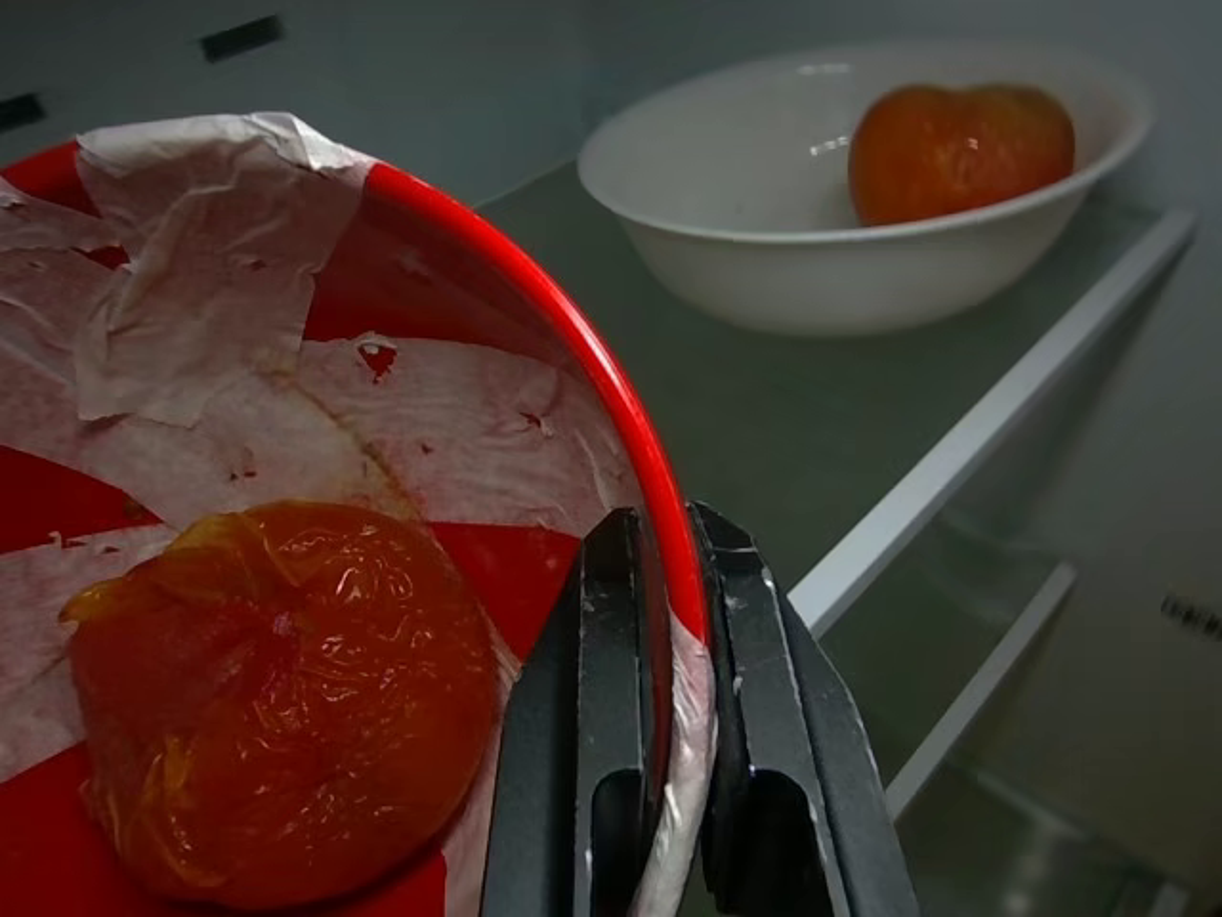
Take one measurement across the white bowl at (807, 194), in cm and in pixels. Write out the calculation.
Physical span: about 13.8 cm
Endpoints: (616, 214), (1119, 163)
Span in pixels = sqrt((1119 - 616)^2 + (214 - 163)^2) = 506 px
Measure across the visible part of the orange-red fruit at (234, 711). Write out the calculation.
Physical span: about 6.6 cm
Endpoints: (86, 734), (496, 673)
Span in pixels = sqrt((496 - 86)^2 + (734 - 673)^2) = 415 px
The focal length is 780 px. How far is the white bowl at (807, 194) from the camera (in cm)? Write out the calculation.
Distance = focal length * physical span / span in pixels = 780 * 13.8 / 506 = 21.3 cm
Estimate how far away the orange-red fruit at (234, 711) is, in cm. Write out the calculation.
Distance = focal length * physical span / span in pixels = 780 * 6.6 / 415 = 12.4 cm
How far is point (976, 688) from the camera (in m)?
0.335
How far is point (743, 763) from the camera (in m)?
0.067
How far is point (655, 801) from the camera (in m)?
0.070
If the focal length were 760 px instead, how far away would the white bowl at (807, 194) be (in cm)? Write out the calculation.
Distance = focal length * physical span / span in pixels = 760 * 13.8 / 506 = 20.7 cm
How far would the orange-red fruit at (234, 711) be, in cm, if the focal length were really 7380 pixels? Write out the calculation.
Distance = focal length * physical span / span in pixels = 7380 * 6.6 / 415 = 117.4 cm
